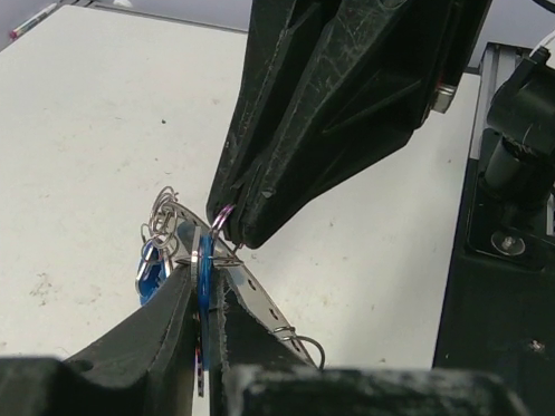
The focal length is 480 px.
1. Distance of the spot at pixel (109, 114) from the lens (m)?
0.623
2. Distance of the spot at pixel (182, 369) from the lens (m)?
0.093
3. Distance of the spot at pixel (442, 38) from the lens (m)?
0.155
